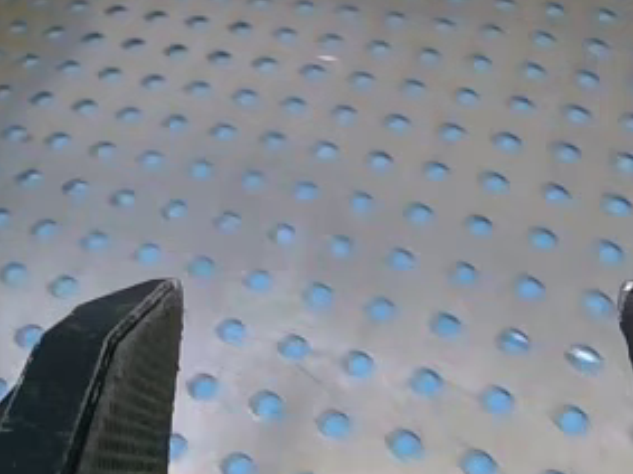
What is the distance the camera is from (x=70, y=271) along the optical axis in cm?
21.4

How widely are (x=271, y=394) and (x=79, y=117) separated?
109 millimetres

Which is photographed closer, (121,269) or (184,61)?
(121,269)

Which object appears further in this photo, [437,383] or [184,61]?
[184,61]

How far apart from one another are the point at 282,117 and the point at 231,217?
36mm

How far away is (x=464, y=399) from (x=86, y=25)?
173 millimetres

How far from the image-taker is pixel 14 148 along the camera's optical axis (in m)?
0.24

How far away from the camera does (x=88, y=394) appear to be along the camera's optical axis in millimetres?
72

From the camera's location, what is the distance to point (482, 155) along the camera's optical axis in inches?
8.81

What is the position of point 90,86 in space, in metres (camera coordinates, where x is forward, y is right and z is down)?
(0.258, -0.066, -0.044)

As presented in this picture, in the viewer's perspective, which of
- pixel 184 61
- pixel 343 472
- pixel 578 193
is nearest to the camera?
pixel 343 472

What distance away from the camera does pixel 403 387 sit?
0.604 feet

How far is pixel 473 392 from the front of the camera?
0.18 meters

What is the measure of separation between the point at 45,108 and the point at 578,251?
6.02 inches

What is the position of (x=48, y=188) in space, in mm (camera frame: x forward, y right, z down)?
(233, -71, -13)

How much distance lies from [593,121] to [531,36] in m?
0.04

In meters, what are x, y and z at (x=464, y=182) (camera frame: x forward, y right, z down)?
(0.218, 0.037, -0.013)

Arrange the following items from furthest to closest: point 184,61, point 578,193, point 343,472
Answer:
1. point 184,61
2. point 578,193
3. point 343,472

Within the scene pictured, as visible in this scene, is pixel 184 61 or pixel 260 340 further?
pixel 184 61

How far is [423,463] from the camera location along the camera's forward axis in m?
0.17

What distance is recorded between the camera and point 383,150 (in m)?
0.23

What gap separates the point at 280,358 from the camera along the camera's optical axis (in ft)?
0.63
